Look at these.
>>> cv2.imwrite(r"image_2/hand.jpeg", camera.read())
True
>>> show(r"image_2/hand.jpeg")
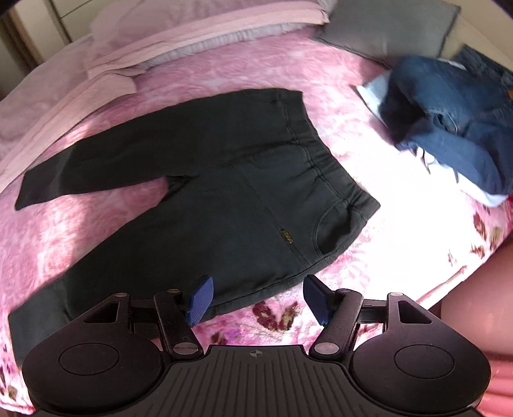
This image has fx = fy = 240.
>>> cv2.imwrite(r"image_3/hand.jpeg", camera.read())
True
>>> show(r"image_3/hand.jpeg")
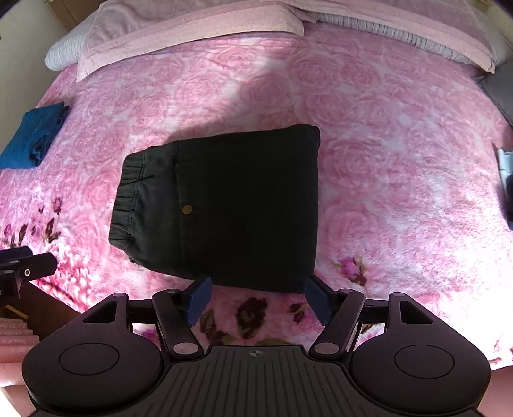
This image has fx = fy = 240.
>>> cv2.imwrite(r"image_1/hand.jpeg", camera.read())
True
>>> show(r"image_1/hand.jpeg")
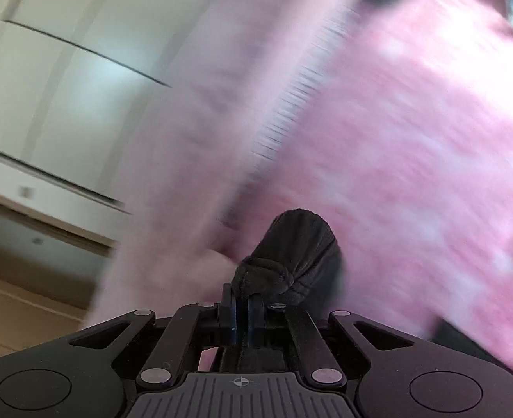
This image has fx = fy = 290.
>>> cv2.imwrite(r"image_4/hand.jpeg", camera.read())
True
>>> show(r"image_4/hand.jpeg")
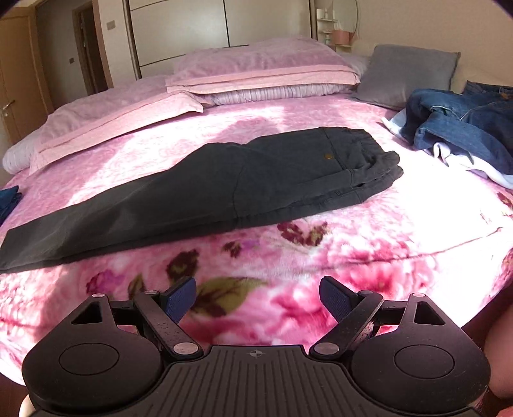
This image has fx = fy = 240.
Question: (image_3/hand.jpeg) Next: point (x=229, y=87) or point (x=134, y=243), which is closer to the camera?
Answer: Point (x=134, y=243)

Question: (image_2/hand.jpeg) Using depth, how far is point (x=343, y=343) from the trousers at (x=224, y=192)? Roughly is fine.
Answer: ~0.34 meters

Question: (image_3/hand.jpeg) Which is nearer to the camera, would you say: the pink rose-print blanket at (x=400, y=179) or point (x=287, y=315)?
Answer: Point (x=287, y=315)

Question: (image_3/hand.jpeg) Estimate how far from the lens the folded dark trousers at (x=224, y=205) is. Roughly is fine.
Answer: ~0.31 meters

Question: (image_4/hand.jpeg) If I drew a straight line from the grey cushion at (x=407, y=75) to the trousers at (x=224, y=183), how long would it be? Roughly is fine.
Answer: ~0.81 meters

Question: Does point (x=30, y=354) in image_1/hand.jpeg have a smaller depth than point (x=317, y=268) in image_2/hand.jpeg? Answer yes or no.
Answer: Yes

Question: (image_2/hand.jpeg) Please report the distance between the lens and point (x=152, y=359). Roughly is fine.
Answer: ~0.05 meters

